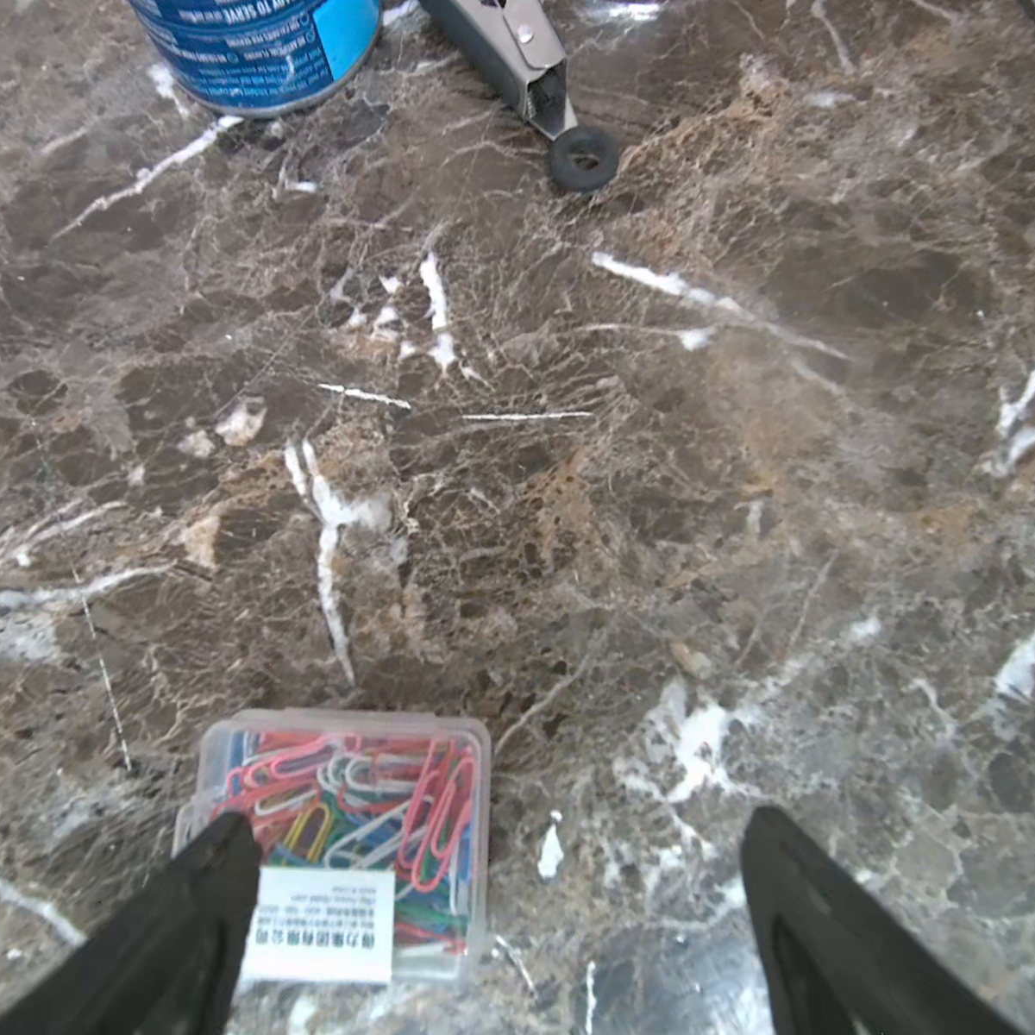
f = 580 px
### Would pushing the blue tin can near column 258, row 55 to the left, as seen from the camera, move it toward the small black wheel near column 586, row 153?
no

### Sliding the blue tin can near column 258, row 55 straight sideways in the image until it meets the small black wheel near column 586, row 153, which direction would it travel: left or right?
right

